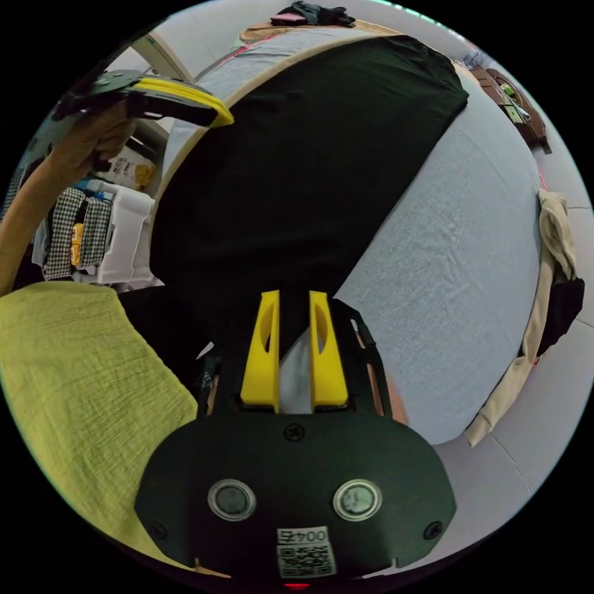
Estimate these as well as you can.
| closest between the spot at 400,346 and the spot at 343,201 | spot at 343,201 |
| the spot at 258,156 distance to camera (m) | 0.263 |
| closest between the spot at 434,417 and the spot at 225,272 | spot at 225,272 |
| measured depth of the spot at 346,229 (m) | 0.292 |
| depth reading for the spot at 296,255 (m) | 0.301 |
